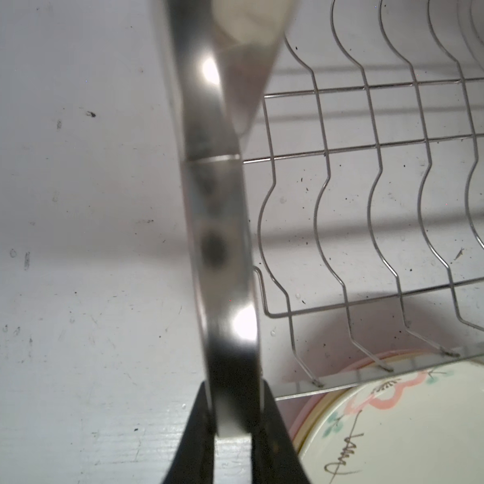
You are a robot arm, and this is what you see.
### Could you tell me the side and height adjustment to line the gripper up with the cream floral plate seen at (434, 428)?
0.134 m to the right and 0.098 m down

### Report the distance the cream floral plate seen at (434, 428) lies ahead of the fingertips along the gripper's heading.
0.044 m

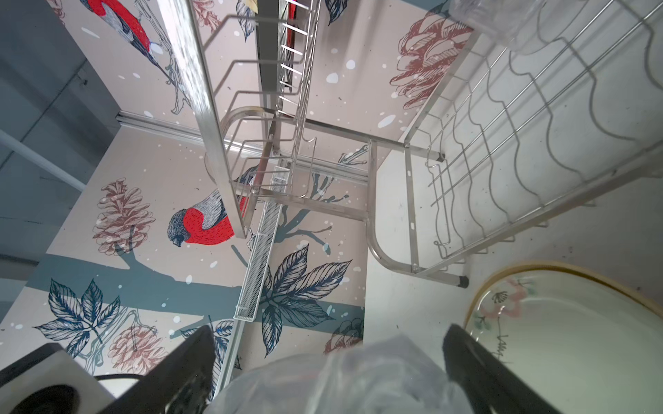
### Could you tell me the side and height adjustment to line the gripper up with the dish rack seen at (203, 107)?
0.070 m to the left and 0.074 m up

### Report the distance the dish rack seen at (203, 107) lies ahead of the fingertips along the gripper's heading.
0.080 m

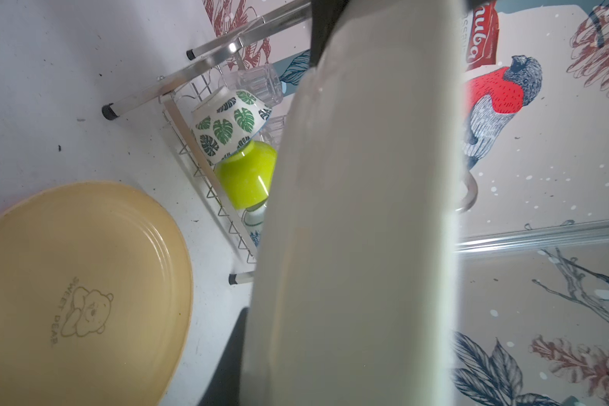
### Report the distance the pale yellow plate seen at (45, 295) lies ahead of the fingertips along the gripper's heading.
0.073 m

